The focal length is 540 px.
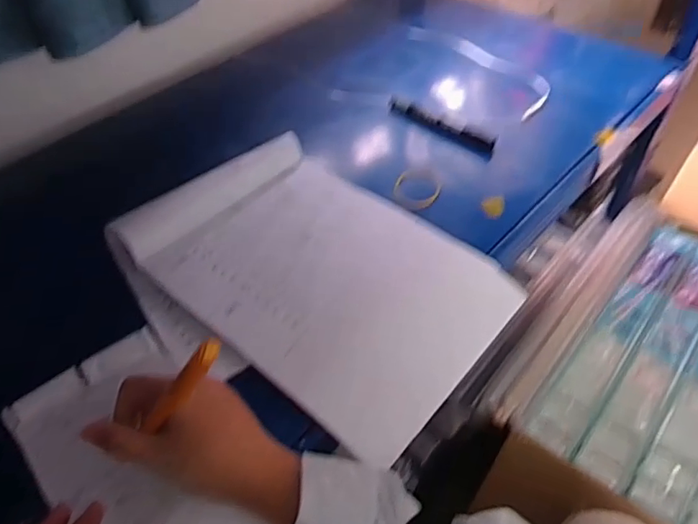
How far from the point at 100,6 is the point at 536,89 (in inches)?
20.85

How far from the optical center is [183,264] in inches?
19.55

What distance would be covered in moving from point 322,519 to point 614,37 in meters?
1.860

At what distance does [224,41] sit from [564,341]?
65.6cm

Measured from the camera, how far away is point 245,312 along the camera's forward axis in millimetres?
469

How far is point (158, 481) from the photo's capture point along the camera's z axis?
0.364m

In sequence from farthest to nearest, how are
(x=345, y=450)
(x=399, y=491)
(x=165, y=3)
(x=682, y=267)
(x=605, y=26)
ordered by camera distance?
(x=605, y=26) > (x=682, y=267) > (x=165, y=3) > (x=345, y=450) > (x=399, y=491)

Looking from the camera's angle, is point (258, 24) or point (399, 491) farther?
point (258, 24)

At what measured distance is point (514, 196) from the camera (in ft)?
1.884

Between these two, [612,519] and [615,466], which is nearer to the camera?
[612,519]

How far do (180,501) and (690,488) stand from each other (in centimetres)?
58.0

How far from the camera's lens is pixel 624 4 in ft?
5.503

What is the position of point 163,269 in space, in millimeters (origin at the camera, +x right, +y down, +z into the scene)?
(-168, 7, 490)

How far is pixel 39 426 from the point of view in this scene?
1.332 feet

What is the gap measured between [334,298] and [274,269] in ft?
0.215

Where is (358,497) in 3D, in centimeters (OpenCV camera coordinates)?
(0.6, 14.2, 32.5)

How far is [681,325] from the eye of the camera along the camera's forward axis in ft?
2.500

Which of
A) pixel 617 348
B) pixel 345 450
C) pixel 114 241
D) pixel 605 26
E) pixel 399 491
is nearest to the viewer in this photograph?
pixel 399 491

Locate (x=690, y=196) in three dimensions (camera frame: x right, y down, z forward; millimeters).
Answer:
(591, -114, 936)

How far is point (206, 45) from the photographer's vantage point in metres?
0.779

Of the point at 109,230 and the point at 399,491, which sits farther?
the point at 109,230

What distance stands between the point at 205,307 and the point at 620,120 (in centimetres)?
54.2

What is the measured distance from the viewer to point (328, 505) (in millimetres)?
314
